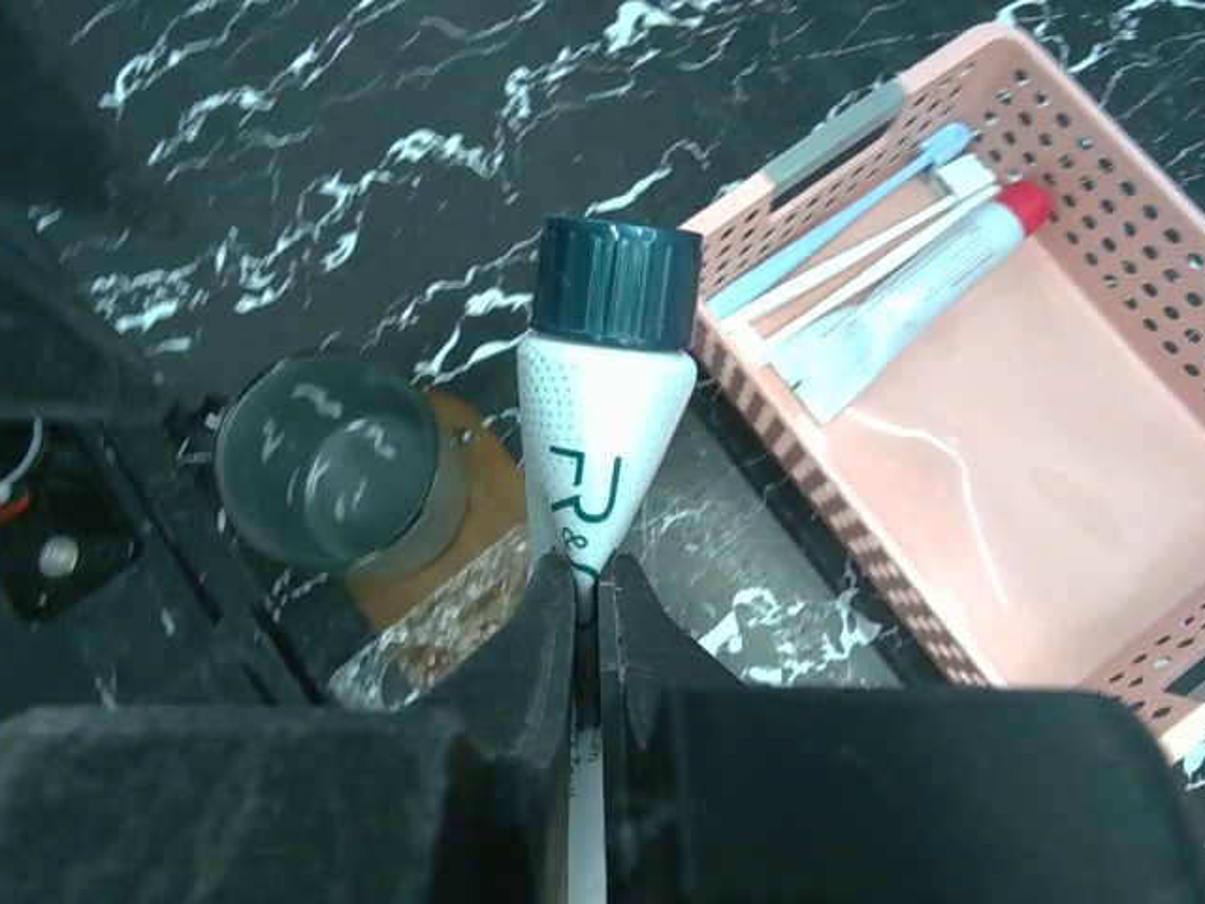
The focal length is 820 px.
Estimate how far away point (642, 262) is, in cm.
12.1
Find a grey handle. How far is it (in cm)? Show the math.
Position in the image: (842, 136)
Opposite edges: (775, 182), (905, 92)
Apparent size = sqrt((905 - 775)^2 + (182 - 92)^2) = 158 px
Real size: about 7.6 cm
Depth = focal length * real size / apparent size = 820 * 7.6 / 158 = 39.4 cm
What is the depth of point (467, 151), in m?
0.471
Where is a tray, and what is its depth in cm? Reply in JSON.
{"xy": [1102, 475], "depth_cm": 41.8}
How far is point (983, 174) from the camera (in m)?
0.438
